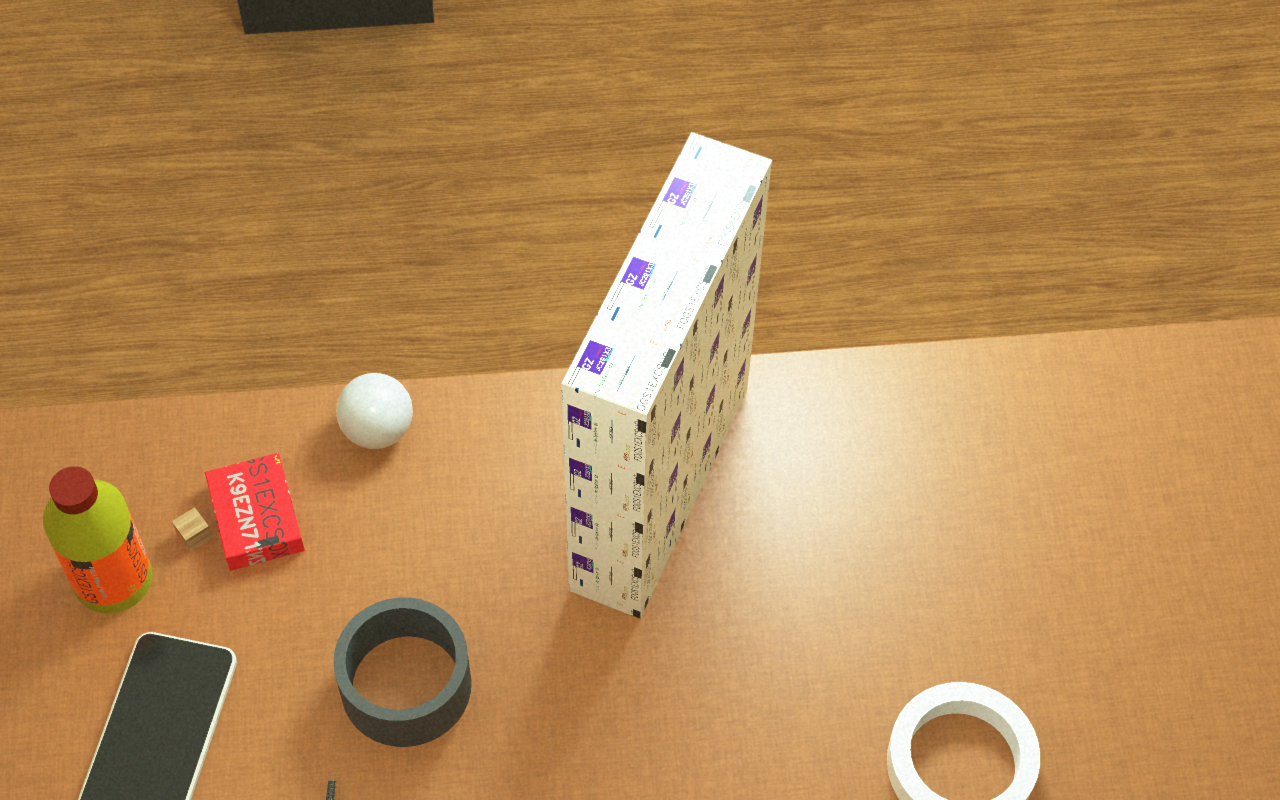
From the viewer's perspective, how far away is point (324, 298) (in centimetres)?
275.4

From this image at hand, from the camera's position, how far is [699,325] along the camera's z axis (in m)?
1.38

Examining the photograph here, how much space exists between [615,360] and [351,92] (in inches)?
65.94

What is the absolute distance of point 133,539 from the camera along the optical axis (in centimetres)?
152.1

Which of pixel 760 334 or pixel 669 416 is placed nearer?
pixel 669 416

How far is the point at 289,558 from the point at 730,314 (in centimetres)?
38.1

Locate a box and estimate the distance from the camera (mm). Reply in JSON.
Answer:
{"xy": [662, 373], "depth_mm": 1333}

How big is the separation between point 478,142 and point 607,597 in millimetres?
1419

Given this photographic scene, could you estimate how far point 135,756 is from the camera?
4.935 feet

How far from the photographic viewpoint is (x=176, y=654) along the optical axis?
1.54 meters

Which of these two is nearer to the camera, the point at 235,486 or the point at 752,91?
the point at 235,486

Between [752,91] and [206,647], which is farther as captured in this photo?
[752,91]

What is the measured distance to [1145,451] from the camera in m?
1.65

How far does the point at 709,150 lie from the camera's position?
1.42 m

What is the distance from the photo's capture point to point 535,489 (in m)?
1.62

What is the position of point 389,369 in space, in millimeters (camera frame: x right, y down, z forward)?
(-311, -38, 2702)

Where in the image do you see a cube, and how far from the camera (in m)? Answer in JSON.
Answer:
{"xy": [192, 529], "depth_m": 1.582}

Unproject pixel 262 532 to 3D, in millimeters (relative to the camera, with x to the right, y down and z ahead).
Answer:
(-274, 96, 1578)

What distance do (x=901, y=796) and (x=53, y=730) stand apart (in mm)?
593
